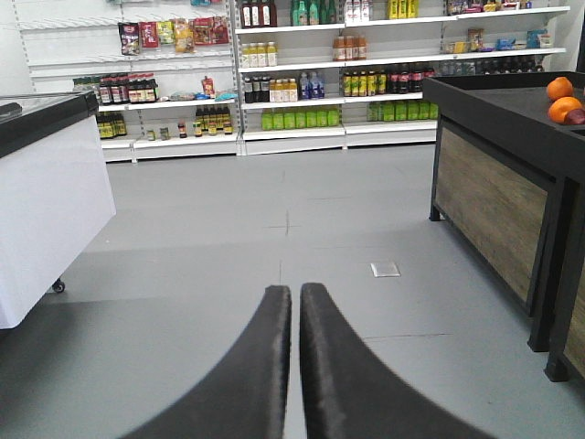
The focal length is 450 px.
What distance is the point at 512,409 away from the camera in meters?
1.261

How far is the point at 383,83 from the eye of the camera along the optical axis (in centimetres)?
391.8

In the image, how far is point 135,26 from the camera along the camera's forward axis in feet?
12.827

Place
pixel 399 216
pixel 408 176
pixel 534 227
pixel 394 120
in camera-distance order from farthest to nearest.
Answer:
pixel 394 120, pixel 408 176, pixel 399 216, pixel 534 227

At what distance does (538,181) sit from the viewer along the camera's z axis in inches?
52.91

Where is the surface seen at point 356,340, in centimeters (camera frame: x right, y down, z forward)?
(1.3, 2.6, 8.8)

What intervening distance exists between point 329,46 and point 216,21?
1.004m

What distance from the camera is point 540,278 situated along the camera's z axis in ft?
4.549

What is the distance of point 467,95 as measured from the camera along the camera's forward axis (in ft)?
5.501

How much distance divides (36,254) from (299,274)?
1.051 metres

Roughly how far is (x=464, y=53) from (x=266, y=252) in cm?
264.5

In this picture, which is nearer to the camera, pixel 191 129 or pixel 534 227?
pixel 534 227

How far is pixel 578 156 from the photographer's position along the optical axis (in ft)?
3.516

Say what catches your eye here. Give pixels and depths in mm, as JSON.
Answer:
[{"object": "dark wooden display stand", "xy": [498, 175], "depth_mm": 1635}]

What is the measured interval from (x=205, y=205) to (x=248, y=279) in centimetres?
102.2

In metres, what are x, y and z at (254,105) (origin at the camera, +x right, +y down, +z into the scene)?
(-0.314, -0.857, 3.888)

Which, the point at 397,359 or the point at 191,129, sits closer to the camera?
the point at 397,359

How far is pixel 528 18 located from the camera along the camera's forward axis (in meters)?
3.941
